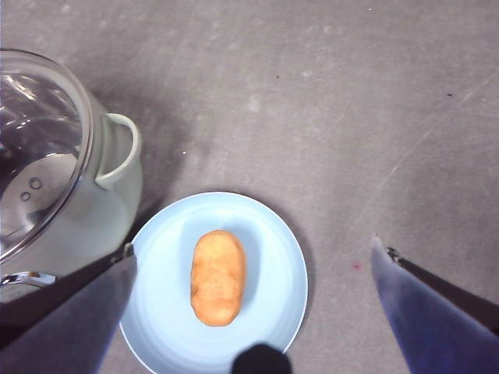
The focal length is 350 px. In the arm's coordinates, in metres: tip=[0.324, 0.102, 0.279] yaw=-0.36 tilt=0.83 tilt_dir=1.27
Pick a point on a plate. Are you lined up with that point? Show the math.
Plate: pixel (274, 233)
Spot straight below the gripper: (268, 322)
Gap right in the picture ≈ 0.006 m
Gap up in the picture ≈ 0.093 m
Picture right, in the arm's axes = (cos(yaw), sin(yaw)) = (cos(-0.36), sin(-0.36)) = (0.936, -0.352)
Picture up, in the arm's axes = (-sin(yaw), cos(yaw)) = (0.352, 0.936)
Move = gap right × picture right + gap up × picture up = 0.006 × (0.936, -0.352) + 0.093 × (0.352, 0.936) = (0.038, 0.085) m
Goal = tip + move = (0.324, 0.102) + (0.038, 0.085) = (0.362, 0.187) m
Length of the move = √(0.038² + 0.085²) = 0.093 m
Lined up (within 0.02 m)? 0.093 ≥ 0.02, so no
